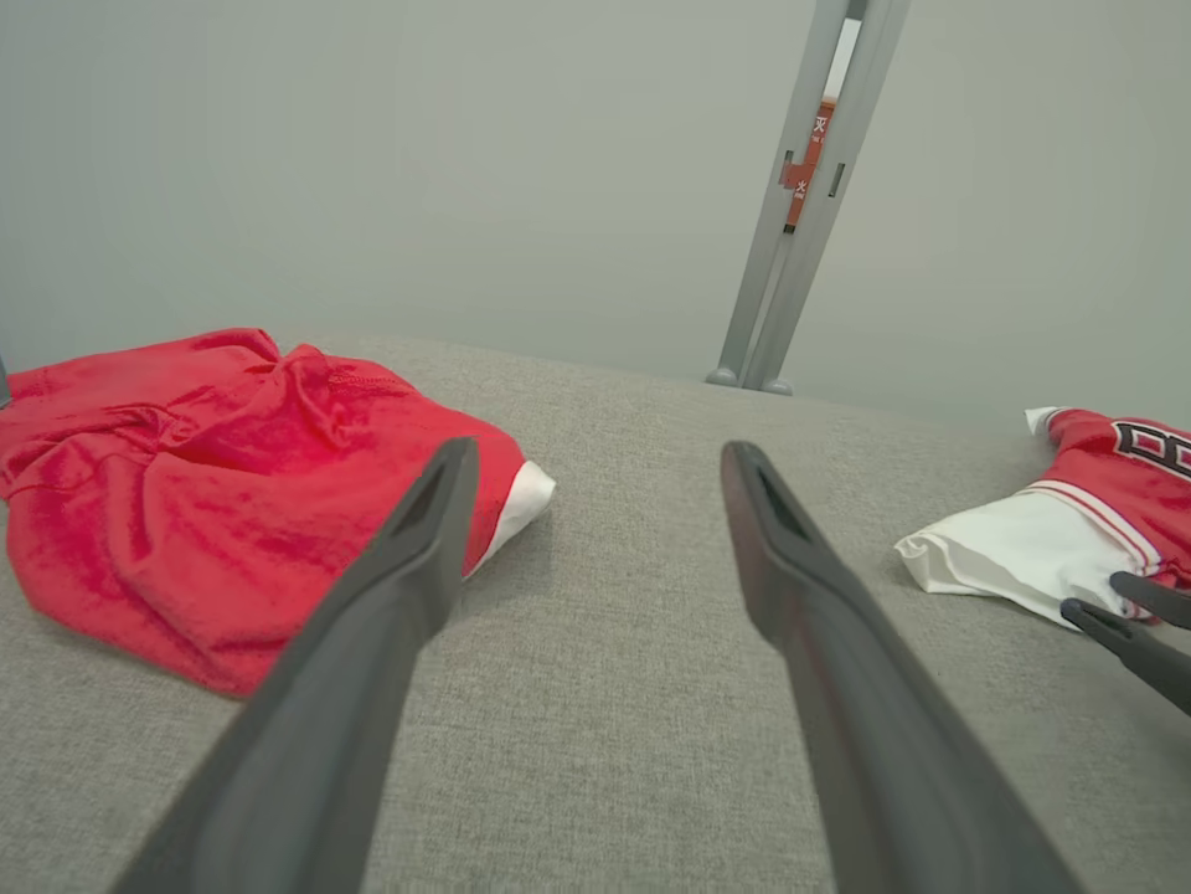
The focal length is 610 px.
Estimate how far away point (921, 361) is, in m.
0.742
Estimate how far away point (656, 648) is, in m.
0.231
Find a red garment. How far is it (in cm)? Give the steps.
Pixel: (202, 463)
Opposite edges: (149, 660), (280, 357)
Apparent size = sqrt((280 - 149)^2 + (660 - 357)^2) = 330 px
True size: about 13.3 cm
Depth = focal length * true size / apparent size = 610 * 13.3 / 330 = 24.6 cm
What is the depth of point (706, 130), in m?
0.631
